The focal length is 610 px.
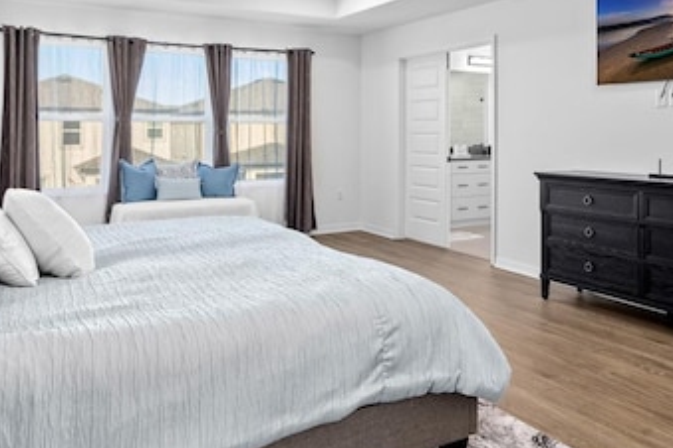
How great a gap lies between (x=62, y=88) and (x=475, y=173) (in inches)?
191

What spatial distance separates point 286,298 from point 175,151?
15.1 feet

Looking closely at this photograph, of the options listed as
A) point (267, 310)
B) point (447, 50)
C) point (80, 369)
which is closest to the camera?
point (80, 369)

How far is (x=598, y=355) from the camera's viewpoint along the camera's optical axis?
3346mm

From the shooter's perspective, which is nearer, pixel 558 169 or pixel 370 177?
pixel 558 169

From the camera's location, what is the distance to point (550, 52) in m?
4.81

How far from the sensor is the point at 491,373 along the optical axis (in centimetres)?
211

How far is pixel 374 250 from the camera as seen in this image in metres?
6.25

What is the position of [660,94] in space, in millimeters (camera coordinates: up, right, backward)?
(883, 2169, -4061)

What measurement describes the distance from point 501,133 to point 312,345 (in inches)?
158

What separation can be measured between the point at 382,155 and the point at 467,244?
4.62 feet

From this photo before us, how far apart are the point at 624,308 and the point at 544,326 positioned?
2.51ft

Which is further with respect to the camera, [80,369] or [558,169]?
[558,169]

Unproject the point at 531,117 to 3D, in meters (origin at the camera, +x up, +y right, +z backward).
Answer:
(0.90, 1.62, -5.05)

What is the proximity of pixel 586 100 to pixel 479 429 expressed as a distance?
2996 millimetres

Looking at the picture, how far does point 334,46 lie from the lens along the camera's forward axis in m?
6.97

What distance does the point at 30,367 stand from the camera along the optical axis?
1.49 metres

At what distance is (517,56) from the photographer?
201 inches

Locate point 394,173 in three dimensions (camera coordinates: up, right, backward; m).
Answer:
(0.59, 0.65, -6.91)

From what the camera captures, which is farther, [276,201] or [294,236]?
[276,201]

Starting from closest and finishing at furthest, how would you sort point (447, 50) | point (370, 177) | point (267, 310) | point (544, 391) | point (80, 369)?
point (80, 369)
point (267, 310)
point (544, 391)
point (447, 50)
point (370, 177)

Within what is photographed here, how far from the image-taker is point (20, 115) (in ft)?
17.3

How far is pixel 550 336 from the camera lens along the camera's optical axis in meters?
3.66
